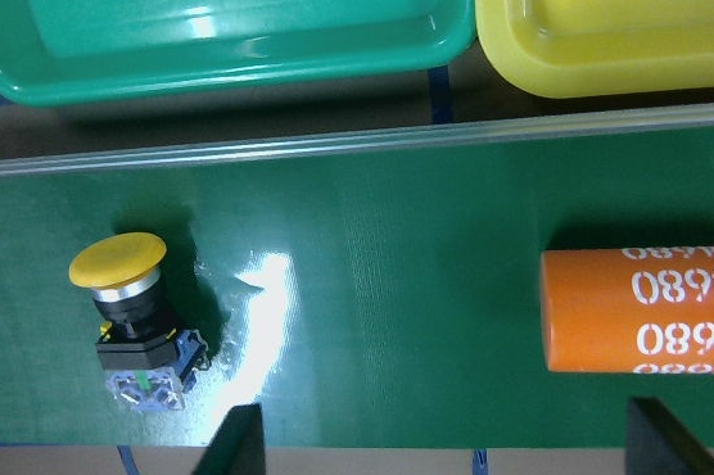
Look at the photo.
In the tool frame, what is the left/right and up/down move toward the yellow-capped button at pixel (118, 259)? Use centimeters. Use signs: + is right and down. -13, -2
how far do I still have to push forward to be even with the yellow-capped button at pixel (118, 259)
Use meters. 0.09
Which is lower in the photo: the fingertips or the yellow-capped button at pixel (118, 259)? the fingertips
